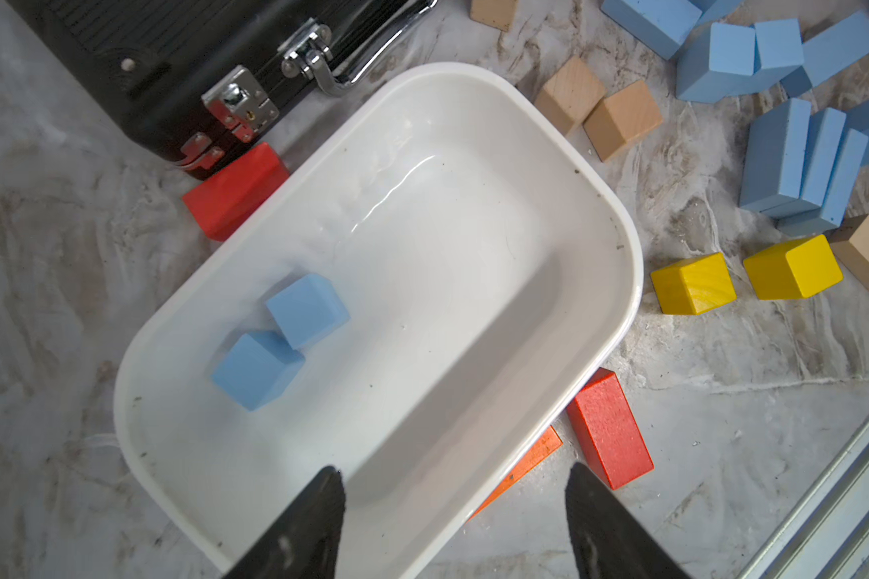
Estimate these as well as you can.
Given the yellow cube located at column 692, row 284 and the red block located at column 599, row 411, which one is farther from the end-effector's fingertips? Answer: The yellow cube.
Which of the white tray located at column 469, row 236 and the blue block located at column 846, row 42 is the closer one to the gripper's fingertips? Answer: The white tray.
